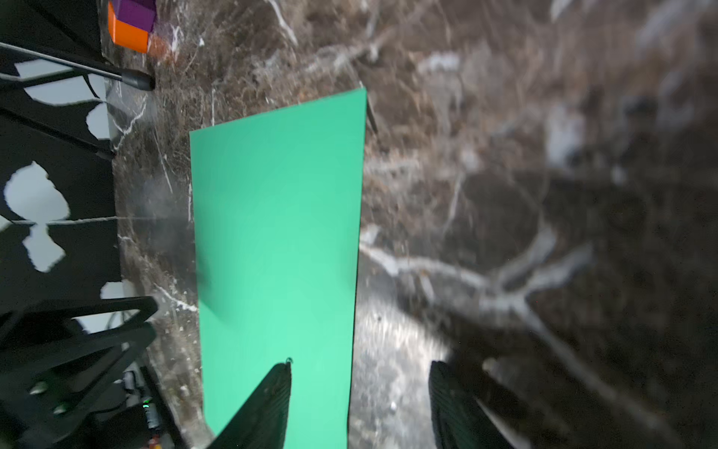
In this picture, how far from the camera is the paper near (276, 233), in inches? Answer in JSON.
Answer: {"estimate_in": 6.5}
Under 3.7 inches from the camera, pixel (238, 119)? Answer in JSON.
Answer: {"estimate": false}
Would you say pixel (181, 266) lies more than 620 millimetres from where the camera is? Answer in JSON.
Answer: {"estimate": false}
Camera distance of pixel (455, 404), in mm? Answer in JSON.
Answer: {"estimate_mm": 70}
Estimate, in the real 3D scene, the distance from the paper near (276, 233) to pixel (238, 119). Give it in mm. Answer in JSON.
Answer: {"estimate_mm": 84}
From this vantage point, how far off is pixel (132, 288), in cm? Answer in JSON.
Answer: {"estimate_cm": 47.5}
